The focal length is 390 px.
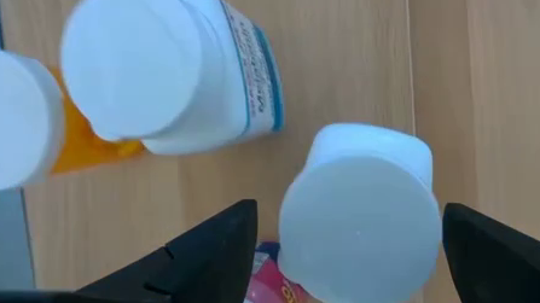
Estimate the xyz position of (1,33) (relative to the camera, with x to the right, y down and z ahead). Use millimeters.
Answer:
(-137, -61, 218)

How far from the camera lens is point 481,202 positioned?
0.199m

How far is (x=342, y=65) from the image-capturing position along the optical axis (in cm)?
17.2

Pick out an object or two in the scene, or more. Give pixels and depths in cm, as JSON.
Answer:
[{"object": "white-capped bottle", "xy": [361, 227], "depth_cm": 9.1}, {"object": "shelf", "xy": [506, 76], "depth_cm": 19.2}]

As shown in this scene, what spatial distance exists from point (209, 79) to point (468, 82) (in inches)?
5.96

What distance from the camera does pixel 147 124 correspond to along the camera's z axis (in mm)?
106

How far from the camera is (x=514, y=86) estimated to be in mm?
192

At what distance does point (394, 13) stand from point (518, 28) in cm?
7.9

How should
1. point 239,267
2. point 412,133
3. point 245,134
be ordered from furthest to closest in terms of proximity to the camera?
1. point 412,133
2. point 245,134
3. point 239,267

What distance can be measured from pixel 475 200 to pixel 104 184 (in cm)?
19.4

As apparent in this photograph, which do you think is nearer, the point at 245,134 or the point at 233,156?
the point at 245,134

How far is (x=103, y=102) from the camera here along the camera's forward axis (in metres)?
0.107

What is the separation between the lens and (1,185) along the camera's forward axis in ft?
0.446

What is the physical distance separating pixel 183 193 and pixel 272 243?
5.0 cm

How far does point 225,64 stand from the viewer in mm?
120

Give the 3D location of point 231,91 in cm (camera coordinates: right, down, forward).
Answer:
(-1.2, -1.9, 12.5)

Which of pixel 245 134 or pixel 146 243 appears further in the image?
pixel 146 243

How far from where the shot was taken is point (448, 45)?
200mm
